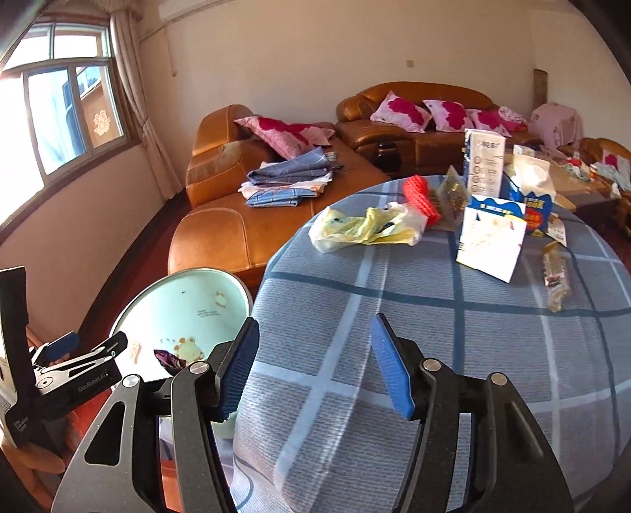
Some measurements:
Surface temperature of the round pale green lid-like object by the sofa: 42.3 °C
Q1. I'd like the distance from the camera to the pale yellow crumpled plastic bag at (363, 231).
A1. 26.2 centimetres

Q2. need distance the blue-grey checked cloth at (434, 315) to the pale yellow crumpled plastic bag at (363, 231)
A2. 11.7 centimetres

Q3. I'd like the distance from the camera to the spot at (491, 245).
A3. 20.4 centimetres

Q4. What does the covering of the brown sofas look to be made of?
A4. The brown sofas seem to be covered in leather or a leather-like material.

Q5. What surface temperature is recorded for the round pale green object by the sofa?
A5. Its recorded surface temperature is 42.3 °C.

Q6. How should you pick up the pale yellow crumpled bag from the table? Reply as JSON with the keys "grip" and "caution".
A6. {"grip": "pinch a raised fold gently between the jaws", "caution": "lift slowly so you don't tear it or catch the tablecloth"}

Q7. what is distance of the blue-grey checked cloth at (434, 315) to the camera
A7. 20.1 centimetres

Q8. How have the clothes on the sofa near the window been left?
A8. Folded and stacked

